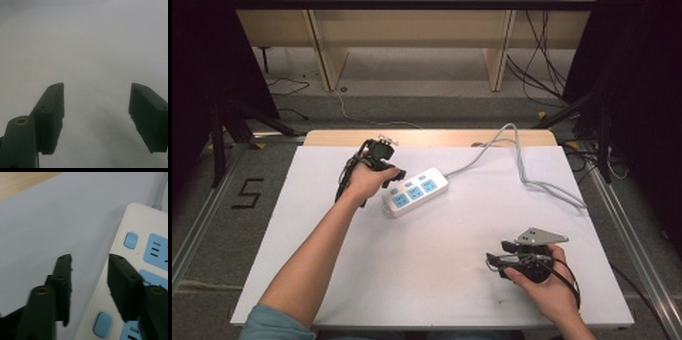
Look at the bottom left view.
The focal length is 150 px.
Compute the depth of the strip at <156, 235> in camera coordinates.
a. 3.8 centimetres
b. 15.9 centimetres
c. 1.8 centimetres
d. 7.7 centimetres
b
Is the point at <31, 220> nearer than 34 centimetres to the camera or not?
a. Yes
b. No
a
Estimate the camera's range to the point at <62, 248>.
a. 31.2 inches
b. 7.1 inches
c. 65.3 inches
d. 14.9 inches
b
